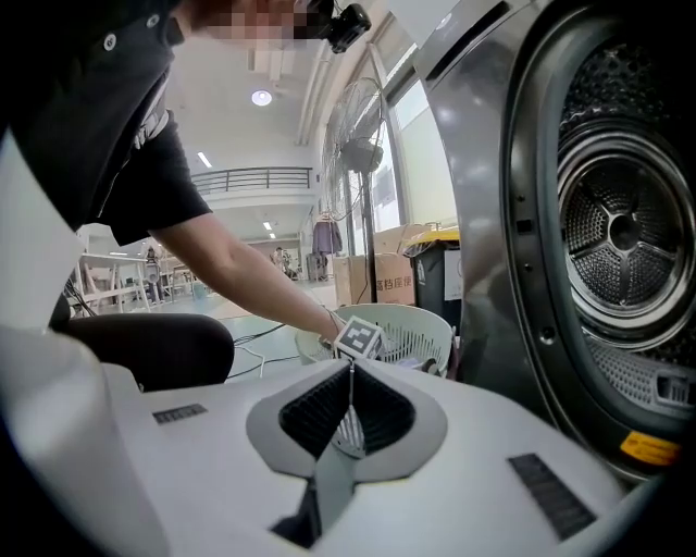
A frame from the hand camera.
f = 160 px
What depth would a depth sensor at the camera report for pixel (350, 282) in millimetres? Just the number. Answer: 1043
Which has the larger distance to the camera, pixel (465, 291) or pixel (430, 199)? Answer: pixel (430, 199)
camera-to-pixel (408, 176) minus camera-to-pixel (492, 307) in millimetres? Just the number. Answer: 1435
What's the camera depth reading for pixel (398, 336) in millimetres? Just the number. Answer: 495
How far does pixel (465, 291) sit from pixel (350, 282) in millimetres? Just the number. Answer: 855
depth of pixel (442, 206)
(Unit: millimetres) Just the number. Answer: 1278
